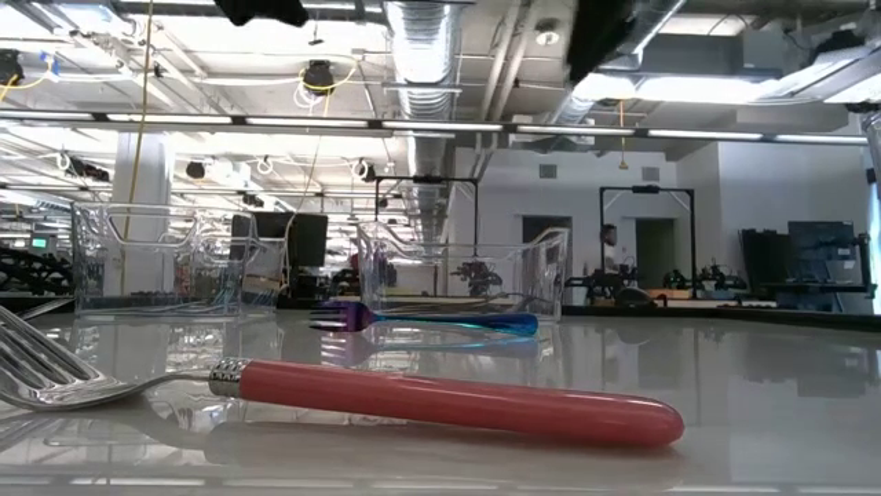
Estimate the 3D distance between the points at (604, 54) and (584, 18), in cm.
7.0
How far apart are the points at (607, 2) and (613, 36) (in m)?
0.070
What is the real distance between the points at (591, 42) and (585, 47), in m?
0.006
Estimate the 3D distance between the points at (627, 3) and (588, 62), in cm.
7.6
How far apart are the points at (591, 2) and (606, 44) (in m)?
0.069
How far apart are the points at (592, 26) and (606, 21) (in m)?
0.011
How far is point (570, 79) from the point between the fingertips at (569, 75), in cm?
2.4
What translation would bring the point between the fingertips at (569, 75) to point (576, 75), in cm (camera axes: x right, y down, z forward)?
1.3, -0.8, 2.0
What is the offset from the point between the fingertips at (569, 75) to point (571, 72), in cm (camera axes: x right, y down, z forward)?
0.9, -1.1, 2.1
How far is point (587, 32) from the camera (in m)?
0.384
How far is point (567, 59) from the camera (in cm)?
39.6
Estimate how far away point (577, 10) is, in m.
0.381
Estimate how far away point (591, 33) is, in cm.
38.3
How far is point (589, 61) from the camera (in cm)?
44.1
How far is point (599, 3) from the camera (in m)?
0.378
